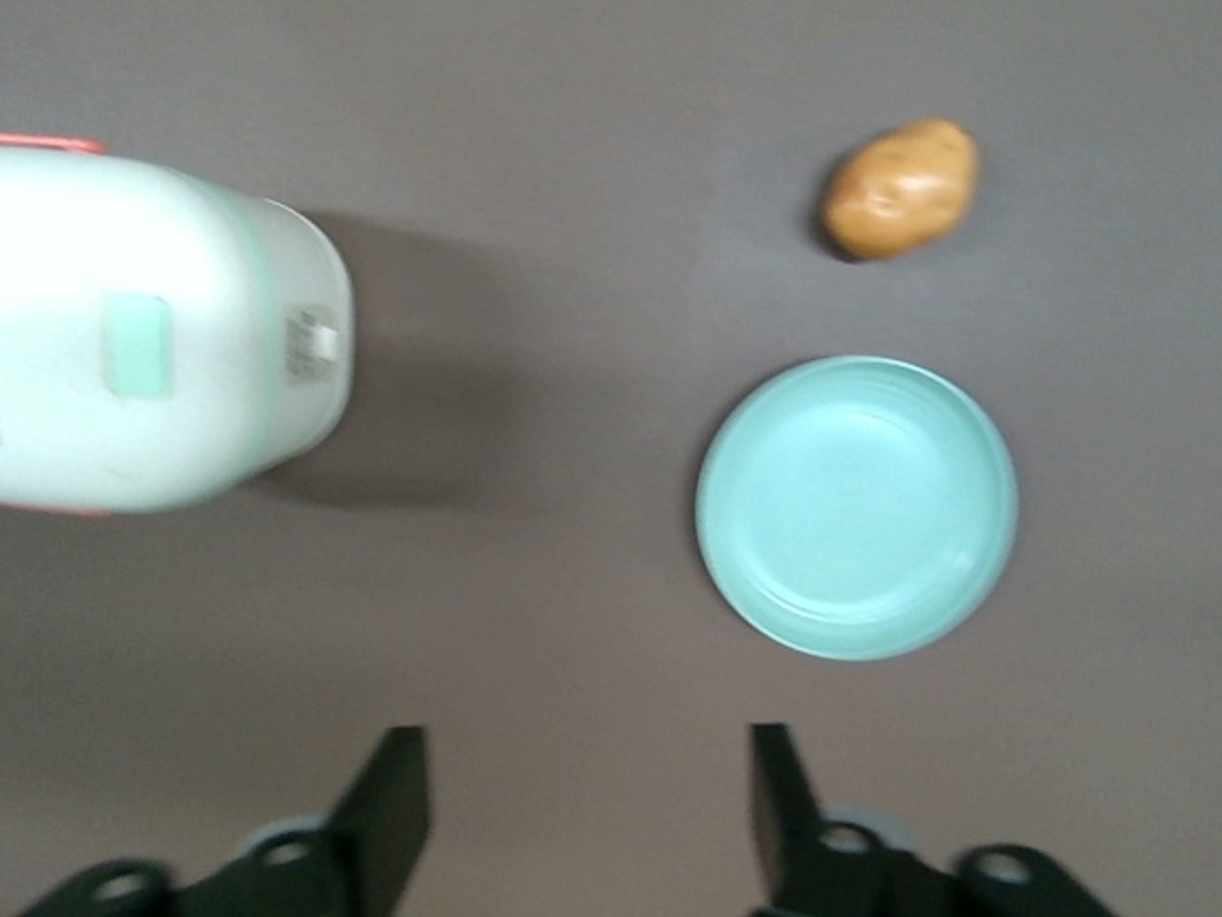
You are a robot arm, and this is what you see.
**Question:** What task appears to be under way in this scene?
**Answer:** Possibly picking and placing tabletop items.

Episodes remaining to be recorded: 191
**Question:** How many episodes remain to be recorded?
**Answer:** 191 episodes

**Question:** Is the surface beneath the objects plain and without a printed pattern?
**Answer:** Yes, it is plain.

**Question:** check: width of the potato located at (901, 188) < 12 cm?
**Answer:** yes

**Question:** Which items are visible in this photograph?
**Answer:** A potato, a turquoise plate, a rounded white and pale green appliance, and two black gripper fingers are visible on or above a grey surface.

